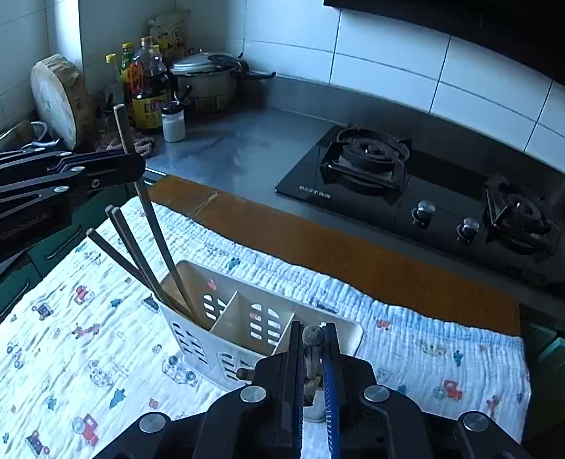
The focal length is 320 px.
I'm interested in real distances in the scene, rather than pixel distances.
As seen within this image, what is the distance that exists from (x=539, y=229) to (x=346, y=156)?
52.4cm

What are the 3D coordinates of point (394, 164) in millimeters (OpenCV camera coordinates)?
(265, -159, 735)

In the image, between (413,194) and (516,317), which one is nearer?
(516,317)

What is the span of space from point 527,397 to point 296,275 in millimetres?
422

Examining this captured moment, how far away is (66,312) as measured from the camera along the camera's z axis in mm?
417

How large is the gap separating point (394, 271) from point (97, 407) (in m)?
0.503

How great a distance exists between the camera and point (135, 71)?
2.633 ft

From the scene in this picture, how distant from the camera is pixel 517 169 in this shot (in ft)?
2.595

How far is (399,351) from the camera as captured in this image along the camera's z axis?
0.404m

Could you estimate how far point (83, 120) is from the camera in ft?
2.390

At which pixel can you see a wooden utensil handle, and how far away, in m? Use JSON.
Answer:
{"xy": [312, 341], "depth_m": 0.114}

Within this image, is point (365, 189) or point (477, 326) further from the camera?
point (365, 189)

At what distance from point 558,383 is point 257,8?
1.405m

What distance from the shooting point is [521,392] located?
1.110 ft

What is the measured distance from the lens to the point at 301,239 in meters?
0.572

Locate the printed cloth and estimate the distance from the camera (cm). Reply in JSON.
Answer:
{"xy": [63, 367], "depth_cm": 34.6}

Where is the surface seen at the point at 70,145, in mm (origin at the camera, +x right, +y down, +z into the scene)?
(-634, -258, 792)

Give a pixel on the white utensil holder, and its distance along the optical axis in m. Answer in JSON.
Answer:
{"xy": [257, 320], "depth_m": 0.333}

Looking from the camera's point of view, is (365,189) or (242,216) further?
(365,189)

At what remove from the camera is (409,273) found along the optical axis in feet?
1.728
